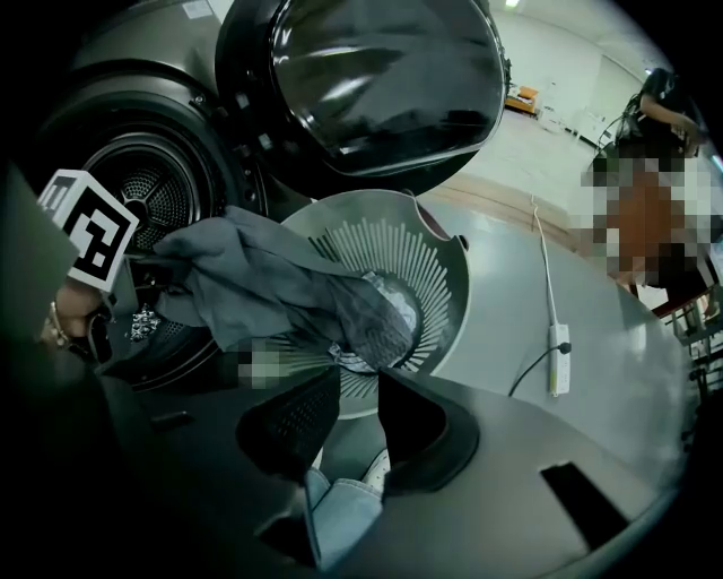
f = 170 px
**What is the distance between the camera and the spot at pixel column 502, row 343, in m?**
0.371m

**The spot at pixel column 450, row 278 is how far from the camera, in m?**
0.234m

**Camera-wise, the spot at pixel column 478, row 218 or the spot at pixel column 341, row 231, which is closer?**
the spot at pixel column 341, row 231

**What distance separates the spot at pixel column 401, row 225 from the camera, in m?**
0.305m

**What is the distance between the camera and the spot at pixel column 461, row 379, in m?**
0.363m

**Say the depth of the spot at pixel column 305, row 235. Answer in m.**
0.328m

**I'm wondering how far the spot at pixel column 461, row 379 is from the spot at pixel column 401, row 225. Answer in m.**
0.395m

